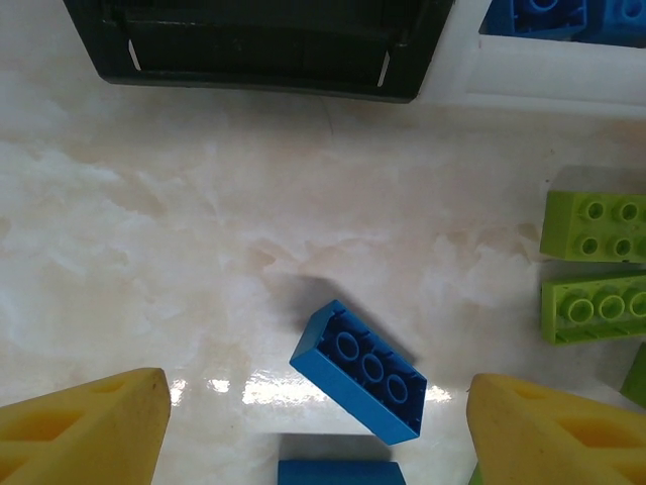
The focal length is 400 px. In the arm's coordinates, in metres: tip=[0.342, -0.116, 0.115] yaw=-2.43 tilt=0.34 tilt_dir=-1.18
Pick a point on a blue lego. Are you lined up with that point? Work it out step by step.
Blue lego: pixel (350, 364)
Where the gripper would land: (296, 287)
Offset right in the picture ≈ 0.024 m
Offset up in the picture ≈ -0.030 m
Picture right, in the arm's axes = (cos(yaw), sin(yaw)) = (cos(-2.43), sin(-2.43)) = (-0.757, -0.653)
Picture up, in the arm's axes = (-sin(yaw), cos(yaw)) = (0.653, -0.757)
Move = offset right · picture right + offset up · picture up = 0.024 · (-0.757, -0.653) + (-0.030) · (0.653, -0.757) = (-0.038, 0.007) m
Goal = tip + move = (0.342, -0.116) + (-0.038, 0.007) = (0.304, -0.109) m
Distance to move = √((-0.038)² + 0.007²) = 0.039 m
Lined up (within 0.02 m)? 0.039 ≥ 0.02, so no
